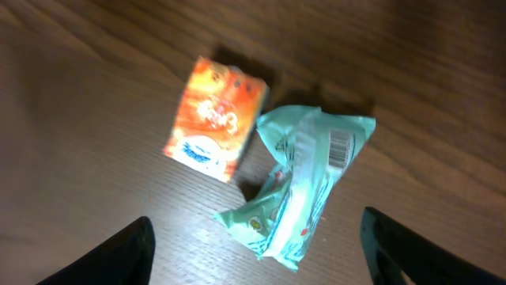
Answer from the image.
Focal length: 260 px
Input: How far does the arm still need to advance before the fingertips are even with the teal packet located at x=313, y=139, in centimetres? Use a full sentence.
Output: The remaining forward travel before the fingers are even with the teal packet located at x=313, y=139 is 7.2 cm.
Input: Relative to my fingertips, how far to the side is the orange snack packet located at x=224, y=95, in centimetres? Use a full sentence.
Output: To line the gripper up with the orange snack packet located at x=224, y=95, it needs to move 1.8 cm left.
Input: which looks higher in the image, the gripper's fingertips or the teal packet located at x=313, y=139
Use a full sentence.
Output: The teal packet located at x=313, y=139 is higher in the image.
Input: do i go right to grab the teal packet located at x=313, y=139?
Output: yes
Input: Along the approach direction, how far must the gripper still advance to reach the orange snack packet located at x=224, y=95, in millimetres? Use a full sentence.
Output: Along where the gripper points, the separation between its tips and the orange snack packet located at x=224, y=95 is 95 mm.
